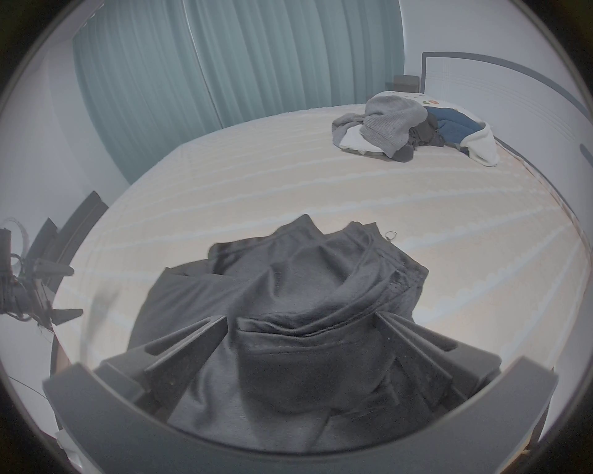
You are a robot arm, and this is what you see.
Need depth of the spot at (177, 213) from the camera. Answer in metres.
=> The spot at (177, 213) sits about 0.287 m away.
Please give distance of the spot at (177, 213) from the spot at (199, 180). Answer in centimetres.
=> Roughly 12.8 cm in a straight line.
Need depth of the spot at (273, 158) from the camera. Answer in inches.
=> Maybe 14.3 in.
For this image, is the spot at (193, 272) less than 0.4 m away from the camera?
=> Yes.
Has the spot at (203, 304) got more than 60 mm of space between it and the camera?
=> Yes.
